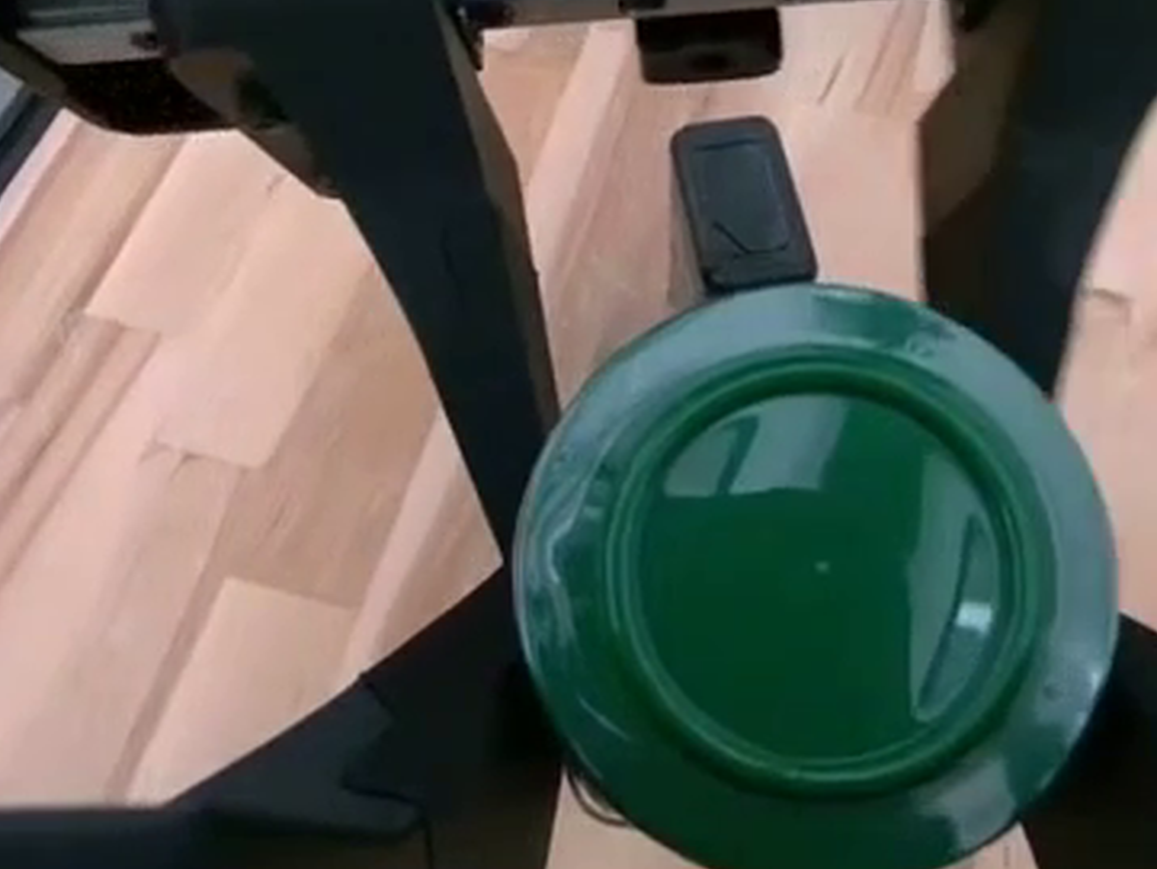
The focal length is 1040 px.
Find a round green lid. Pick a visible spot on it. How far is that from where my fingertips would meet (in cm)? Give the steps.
Where the fingertips would meet: pixel (786, 602), depth ~ 10.9 cm
Round green lid: pixel (815, 565), depth ~ 7.6 cm
Forward = object depth - fingertip depth = 7.6 - 10.9 = -3.3 cm
Right of the fingertips ~ -0.1 cm
Down from the fingertips ~ -0.8 cm
Total distance = sqrt(forward**2 + right**2 + down**2) = sqrt((-3.3)**2 + (-0.1)**2 + (-0.8)**2) = 3.4 cm
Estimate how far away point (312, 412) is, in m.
0.343
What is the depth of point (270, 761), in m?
0.063
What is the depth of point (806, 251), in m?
0.275
